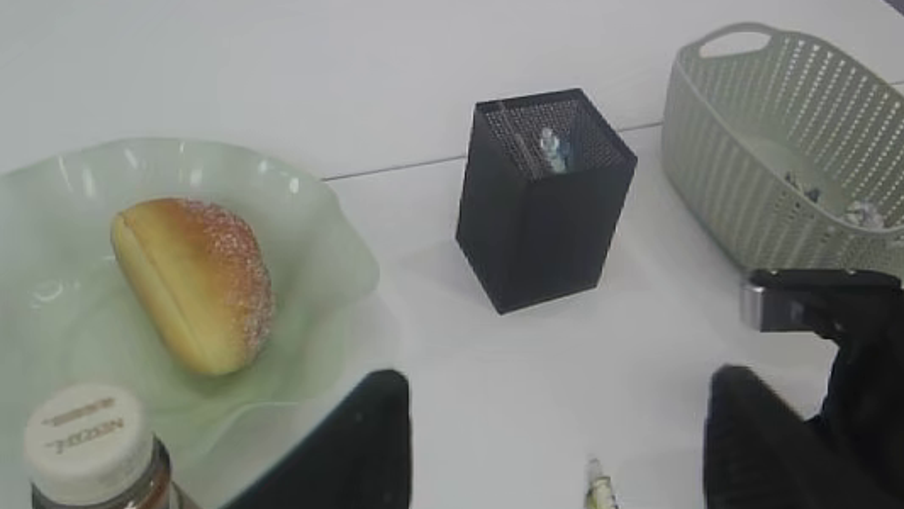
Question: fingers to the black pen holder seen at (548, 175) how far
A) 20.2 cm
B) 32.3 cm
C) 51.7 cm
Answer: B

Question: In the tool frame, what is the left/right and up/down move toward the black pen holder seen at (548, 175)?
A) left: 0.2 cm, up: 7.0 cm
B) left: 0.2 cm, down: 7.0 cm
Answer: B

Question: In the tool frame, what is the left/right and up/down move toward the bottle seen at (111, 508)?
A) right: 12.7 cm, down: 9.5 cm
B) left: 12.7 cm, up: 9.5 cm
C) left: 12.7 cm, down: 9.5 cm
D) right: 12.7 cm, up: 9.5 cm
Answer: C

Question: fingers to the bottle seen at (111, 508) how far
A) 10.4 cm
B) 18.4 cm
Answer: B

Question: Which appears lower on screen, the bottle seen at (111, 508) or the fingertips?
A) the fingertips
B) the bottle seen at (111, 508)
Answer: B

